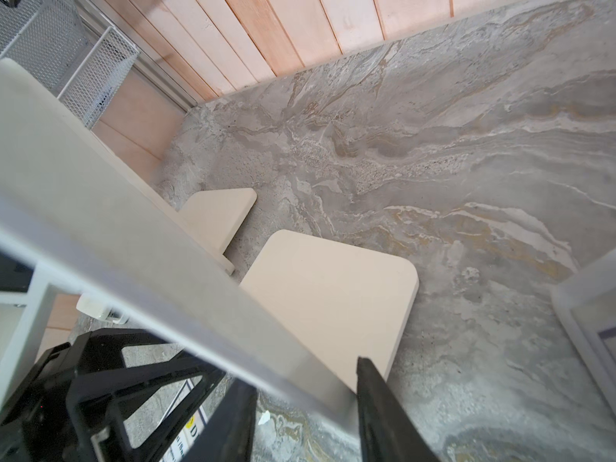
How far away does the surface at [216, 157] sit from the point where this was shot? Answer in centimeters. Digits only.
42.9
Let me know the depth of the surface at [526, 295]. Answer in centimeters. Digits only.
14.5
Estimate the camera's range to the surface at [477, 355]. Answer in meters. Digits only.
0.147
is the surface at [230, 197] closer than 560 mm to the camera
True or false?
True
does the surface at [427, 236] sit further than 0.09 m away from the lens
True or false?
True
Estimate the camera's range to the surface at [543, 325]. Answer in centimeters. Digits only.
13.7
